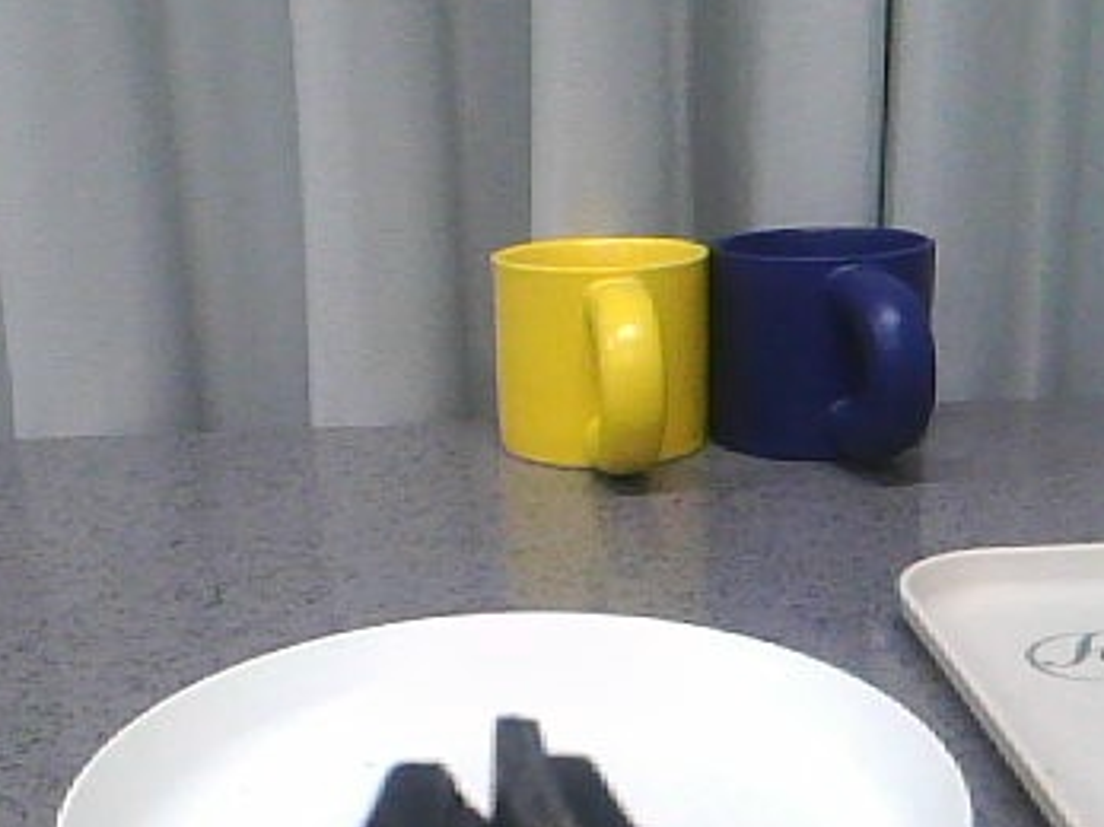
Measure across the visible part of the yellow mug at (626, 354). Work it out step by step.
Physical size: about 8.3 cm
Edges: (497, 354), (704, 354)
Size in the image = 704 - 497 = 207 px
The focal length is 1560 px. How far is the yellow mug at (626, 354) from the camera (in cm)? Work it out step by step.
Distance = focal length * physical size / size in the image = 1560 * 8.3 / 207 = 62.6 cm
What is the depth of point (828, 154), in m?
0.67
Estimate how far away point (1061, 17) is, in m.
0.66
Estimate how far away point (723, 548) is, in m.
0.52
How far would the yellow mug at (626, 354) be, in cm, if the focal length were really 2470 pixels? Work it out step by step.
Distance = focal length * physical size / size in the image = 2470 * 8.3 / 207 = 99.0 cm
